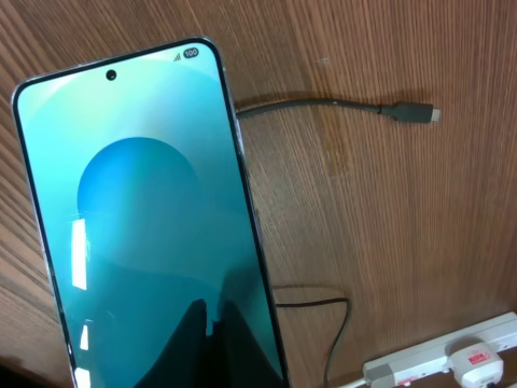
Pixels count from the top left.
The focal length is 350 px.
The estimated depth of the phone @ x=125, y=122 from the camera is 7.9 cm.
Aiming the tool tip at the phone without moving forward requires 2.0 cm left and 5.2 cm up.
